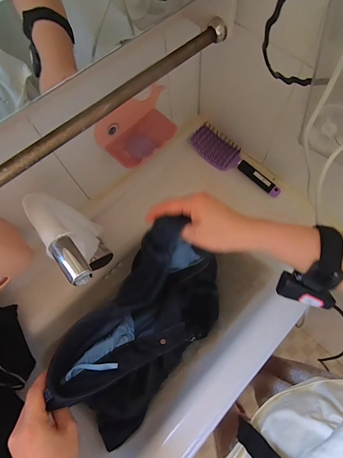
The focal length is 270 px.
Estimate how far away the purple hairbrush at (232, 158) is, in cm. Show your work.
Opposite edges: (193, 132), (277, 196)
Physical size parallel to the image plane ≈ 24.7 cm
Apparent size = √((277 - 193)² + (196 - 132)²) = 106 px
Distance = focal length × physical size / apparent size = 270 × 24.7 / 106 = 62.9 cm
